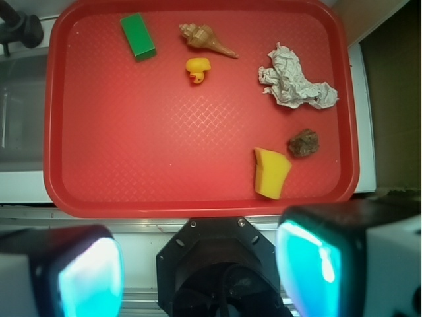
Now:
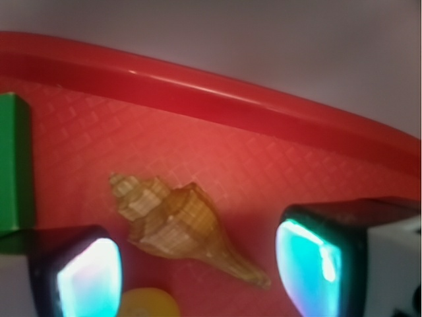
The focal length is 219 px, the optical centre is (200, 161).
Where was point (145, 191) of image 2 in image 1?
[191, 27]
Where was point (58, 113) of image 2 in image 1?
[155, 19]
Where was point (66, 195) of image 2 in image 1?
[165, 42]
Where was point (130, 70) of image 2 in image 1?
out of view
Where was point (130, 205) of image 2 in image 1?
[188, 32]
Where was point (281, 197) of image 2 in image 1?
[238, 29]
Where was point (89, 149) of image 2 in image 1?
[168, 27]
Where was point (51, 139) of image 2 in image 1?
[155, 27]
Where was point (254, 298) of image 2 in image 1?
[234, 63]
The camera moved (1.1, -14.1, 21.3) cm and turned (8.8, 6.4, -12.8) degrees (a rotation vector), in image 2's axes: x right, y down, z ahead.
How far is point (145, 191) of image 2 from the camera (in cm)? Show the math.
In image 1: (191, 27)
Lens distortion: small
Corrected for the turn = (191, 27) rotated by (-8.8, -6.4, 12.8) degrees = (192, 68)
Shift in y = 68 - 191 = -123 px
Pixels from centre = 68 - 161 = -93 px
Depth = (focal length * move down - pixels from centre * move ahead) / shift = (219 * (-14.1) - (-93) * 21.3) / (-123) = (-3087.9 - (-1980.9)) / (-123) = -1107 / (-123) = 9.0 cm
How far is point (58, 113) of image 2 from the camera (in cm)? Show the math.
In image 1: (155, 19)
Lens distortion: too large to triangulate
Estimated depth: about 9.9 cm
